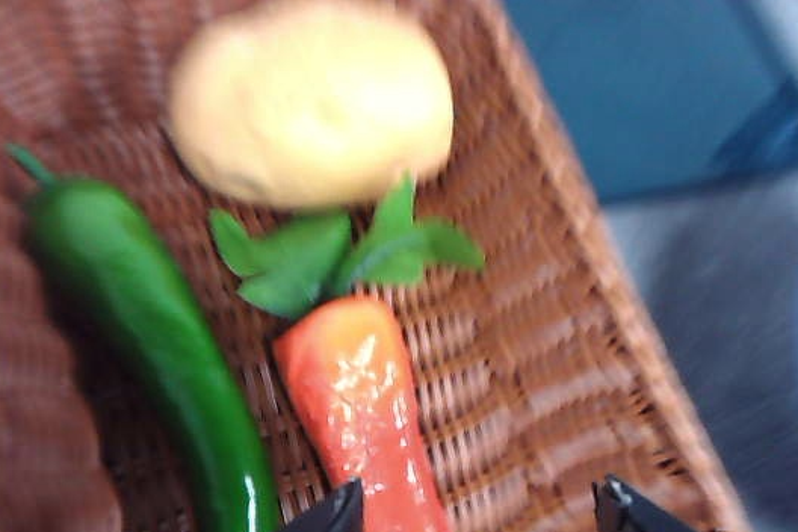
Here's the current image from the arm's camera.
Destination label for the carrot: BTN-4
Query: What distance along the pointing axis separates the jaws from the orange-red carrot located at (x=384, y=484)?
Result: Around 6.3 cm to go.
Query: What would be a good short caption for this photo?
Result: Vegetables in a brown woven basket
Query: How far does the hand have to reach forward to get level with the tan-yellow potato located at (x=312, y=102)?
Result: Close to 11.1 cm.
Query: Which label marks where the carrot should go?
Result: The carrot should go to BTN-4.
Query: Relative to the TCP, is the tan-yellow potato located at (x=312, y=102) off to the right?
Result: Nope.
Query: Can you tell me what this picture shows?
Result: A green pepper, an orange-red carrot with leaves and a yellowish potato lie in a brown woven basket, with dark gripper tips at the bottom edge.
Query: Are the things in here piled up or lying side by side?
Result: Lying side by side
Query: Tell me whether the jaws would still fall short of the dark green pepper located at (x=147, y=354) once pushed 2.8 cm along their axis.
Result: Yep.
